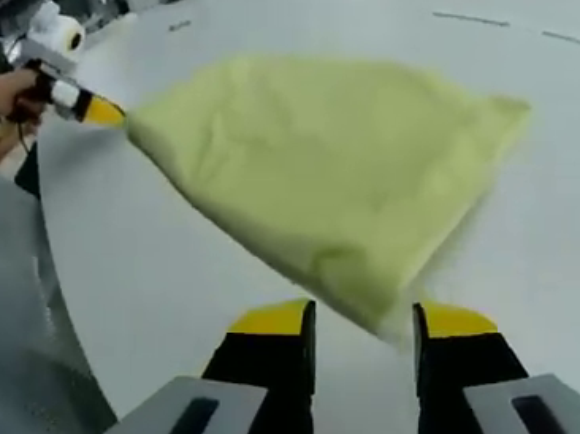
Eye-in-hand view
### The garment at x=325, y=173 — depth? In inches, please. Number only.
8.5

### Work out how far pixel x=417, y=113 is from the camera's viewpoint. In inches, please. Number only.
9.1

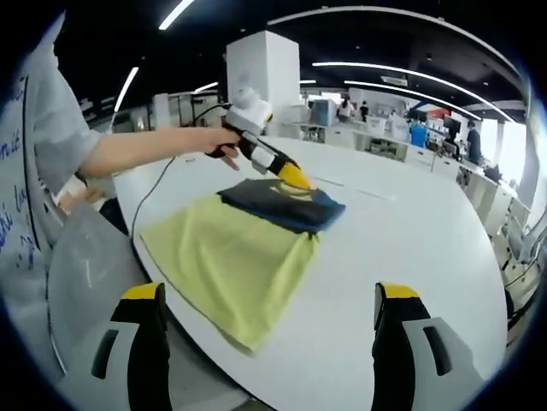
### The white table at x=402, y=256 — depth? In inches, please. Number only.
11.0

### Work out how far the white pillar at x=261, y=81 is from the camera's viewpoint. In inches, please. Number only.
100.9

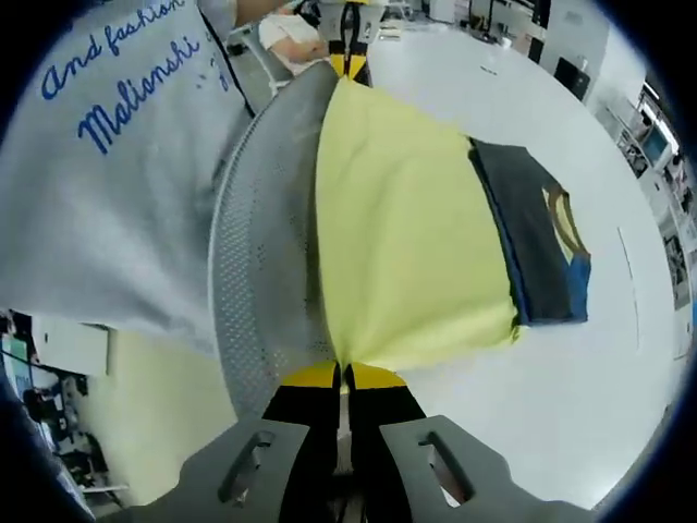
### Pixel x=452, y=111 — depth? In inches, please. Number only.
14.6

### Work out how far pixel x=419, y=439 is from the camera's viewpoint. In inches, please. Number only.
2.0

